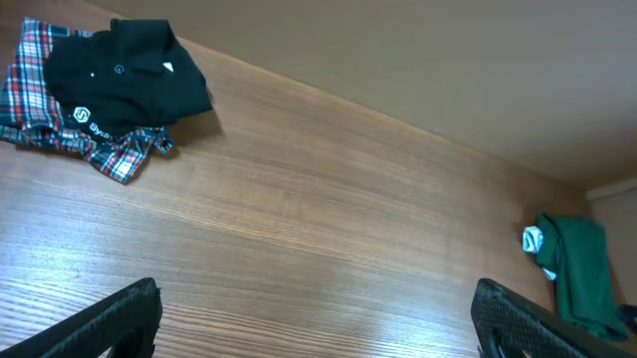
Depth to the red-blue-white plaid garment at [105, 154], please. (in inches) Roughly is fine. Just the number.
19
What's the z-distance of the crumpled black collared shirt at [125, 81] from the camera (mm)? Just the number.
476
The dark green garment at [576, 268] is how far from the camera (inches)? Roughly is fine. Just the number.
29
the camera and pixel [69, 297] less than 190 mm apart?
No
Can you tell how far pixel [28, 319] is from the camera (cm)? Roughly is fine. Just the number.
39
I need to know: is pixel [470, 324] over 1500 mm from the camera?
No
